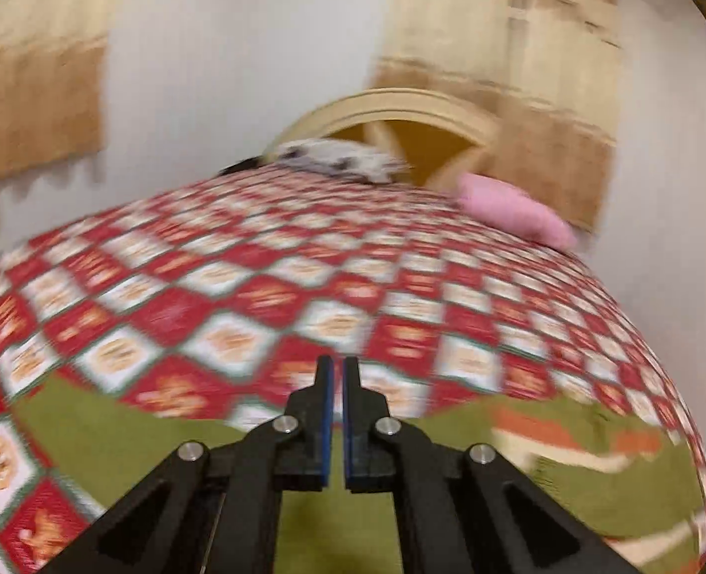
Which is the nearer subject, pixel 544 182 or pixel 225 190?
pixel 225 190

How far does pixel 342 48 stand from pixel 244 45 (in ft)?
2.241

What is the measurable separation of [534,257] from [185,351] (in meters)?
0.988

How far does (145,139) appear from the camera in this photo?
3.952ft

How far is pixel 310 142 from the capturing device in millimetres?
1330

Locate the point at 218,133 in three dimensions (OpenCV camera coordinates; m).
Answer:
(-0.882, -1.026, 1.706)

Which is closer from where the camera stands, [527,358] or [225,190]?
[527,358]

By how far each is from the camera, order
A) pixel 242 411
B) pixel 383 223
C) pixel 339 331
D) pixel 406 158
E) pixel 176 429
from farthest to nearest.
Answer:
1. pixel 406 158
2. pixel 383 223
3. pixel 339 331
4. pixel 242 411
5. pixel 176 429

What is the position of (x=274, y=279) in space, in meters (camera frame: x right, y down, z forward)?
(-0.108, -0.011, 0.414)

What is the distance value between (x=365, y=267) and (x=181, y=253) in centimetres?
31.2

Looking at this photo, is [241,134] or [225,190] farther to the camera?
[241,134]

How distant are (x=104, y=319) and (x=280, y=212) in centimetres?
52.0

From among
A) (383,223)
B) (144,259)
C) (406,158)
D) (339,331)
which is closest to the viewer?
(339,331)

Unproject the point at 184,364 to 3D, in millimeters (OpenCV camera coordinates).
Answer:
(-161, 75, 255)

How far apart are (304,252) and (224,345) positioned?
26.4 cm

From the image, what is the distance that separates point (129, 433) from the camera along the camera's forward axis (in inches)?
6.64

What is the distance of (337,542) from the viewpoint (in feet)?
0.463

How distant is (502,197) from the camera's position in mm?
1062

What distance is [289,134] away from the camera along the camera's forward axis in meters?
1.579

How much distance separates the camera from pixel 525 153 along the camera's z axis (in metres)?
1.276

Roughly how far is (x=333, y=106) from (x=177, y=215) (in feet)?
4.050

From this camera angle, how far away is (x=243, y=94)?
1575 mm

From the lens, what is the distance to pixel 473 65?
3.946 ft
